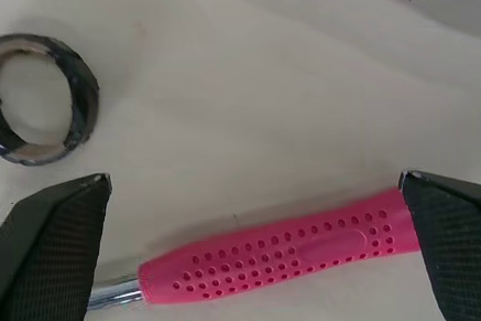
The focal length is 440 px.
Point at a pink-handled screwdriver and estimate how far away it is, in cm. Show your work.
Position in the image: (238, 261)
Edges: (242, 230), (256, 288)
Size in the image = √((256 - 242)² + (288 - 230)²) = 60 px
True size ≈ 2.2 cm
Distance = focal length · true size / size in the image = 440 · 2.2 / 60 = 16.1 cm
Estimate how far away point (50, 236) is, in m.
0.07
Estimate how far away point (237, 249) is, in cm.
16.0
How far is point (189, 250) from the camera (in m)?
0.16
